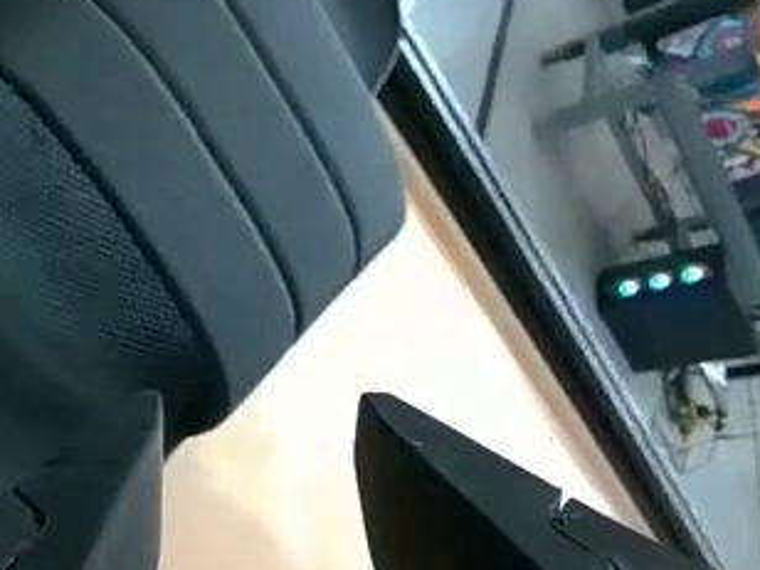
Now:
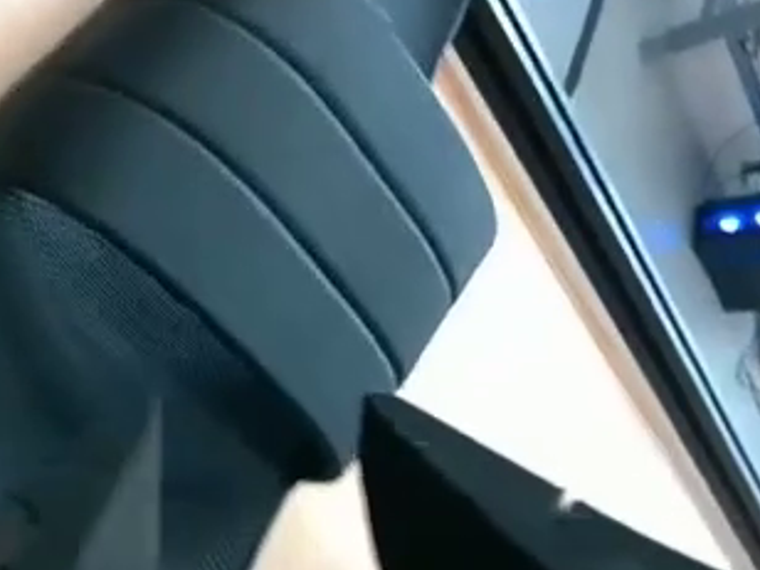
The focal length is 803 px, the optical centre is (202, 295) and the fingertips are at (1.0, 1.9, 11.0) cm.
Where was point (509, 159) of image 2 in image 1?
[429, 189]
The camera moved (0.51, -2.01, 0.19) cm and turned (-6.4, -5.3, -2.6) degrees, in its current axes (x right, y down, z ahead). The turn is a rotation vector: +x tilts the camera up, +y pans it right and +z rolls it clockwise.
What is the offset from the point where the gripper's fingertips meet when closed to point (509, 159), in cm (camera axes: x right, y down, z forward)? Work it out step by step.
Same point in image 1: (429, 189)
Lens distortion: small
Corrected for the turn = (429, 189) rotated by (6.4, 5.3, 2.6) degrees = (524, 104)
Shift in y = 104 − 159 = -55 px
Pixels from centre = 104 − 295 = -191 px
Depth = (focal length × move down − pixels from centre × move ahead) ÷ shift = (803 × (-2.01) − (-191) × 0.19) ÷ (-55) = (-1614.03 − (-36.29)) ÷ (-55) = -1577.74 ÷ (-55) = 28.7 cm
Right of the camera = (x − centre x) × depth ÷ focal length = (509 − 202) × 28.7 ÷ 803 = 11.0 cm
Down from the camera = (y − centre y) × depth ÷ focal length = (159 − 295) × 28.7 ÷ 803 = -4.9 cm
From the fingertips = (right, down, depth) − fingertips = (11.0, -4.9, 28.7) − (1.0, 1.9, 11.0) = (10.0, -6.8, 17.7) cm
If I closed now, would that point be between the fingertips? no
